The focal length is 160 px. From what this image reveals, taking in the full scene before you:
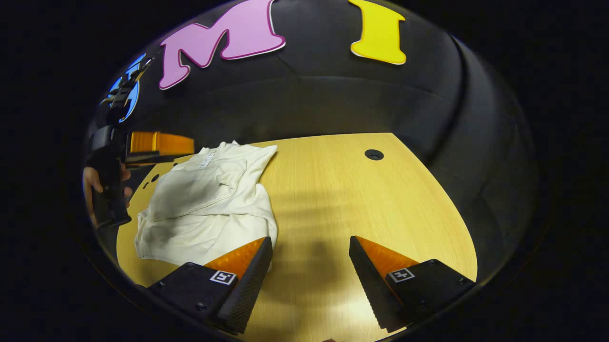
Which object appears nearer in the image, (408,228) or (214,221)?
(408,228)

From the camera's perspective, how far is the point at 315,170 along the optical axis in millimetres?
367

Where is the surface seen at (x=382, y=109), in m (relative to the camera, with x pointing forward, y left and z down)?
(0.393, -0.243, -0.236)

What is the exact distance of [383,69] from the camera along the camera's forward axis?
0.893 feet

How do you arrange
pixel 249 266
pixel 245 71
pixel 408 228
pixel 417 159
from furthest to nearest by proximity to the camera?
pixel 417 159, pixel 245 71, pixel 408 228, pixel 249 266

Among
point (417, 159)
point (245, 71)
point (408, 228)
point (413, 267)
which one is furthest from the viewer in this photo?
point (417, 159)

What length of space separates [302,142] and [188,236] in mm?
437

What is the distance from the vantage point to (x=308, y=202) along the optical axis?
298mm

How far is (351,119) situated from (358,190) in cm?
27.2

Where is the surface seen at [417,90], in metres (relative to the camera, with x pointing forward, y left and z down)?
(0.310, -0.355, -0.307)

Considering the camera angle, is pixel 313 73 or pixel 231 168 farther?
pixel 231 168

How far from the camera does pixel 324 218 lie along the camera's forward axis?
0.265 meters

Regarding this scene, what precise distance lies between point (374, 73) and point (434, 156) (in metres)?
0.424

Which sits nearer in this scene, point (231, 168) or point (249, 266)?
point (249, 266)

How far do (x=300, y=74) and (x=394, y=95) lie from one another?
0.285 m

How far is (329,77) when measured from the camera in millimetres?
307

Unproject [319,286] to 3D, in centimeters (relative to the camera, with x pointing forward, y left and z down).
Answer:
(16.8, -2.1, 18.8)

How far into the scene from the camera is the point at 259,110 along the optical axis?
387mm

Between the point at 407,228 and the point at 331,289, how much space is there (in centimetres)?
17.7

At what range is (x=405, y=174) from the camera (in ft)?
1.060

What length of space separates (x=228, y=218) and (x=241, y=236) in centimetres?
6.7

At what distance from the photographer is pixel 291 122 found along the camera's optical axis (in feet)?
1.449

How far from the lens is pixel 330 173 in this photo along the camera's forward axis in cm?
35.6
